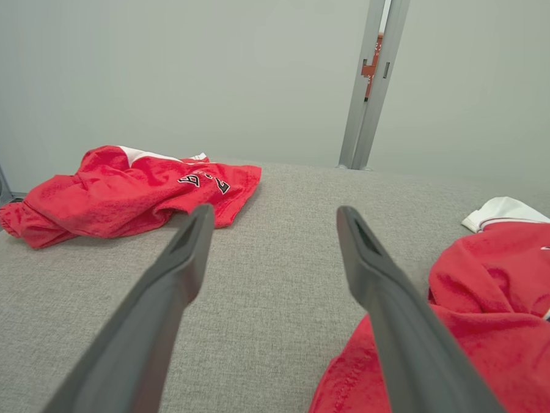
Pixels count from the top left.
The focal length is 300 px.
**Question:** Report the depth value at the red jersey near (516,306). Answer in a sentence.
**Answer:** The red jersey near (516,306) lies at roughly 193 mm from the camera.

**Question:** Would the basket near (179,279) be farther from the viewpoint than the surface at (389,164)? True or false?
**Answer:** I don't see the basket anywhere in the frame.

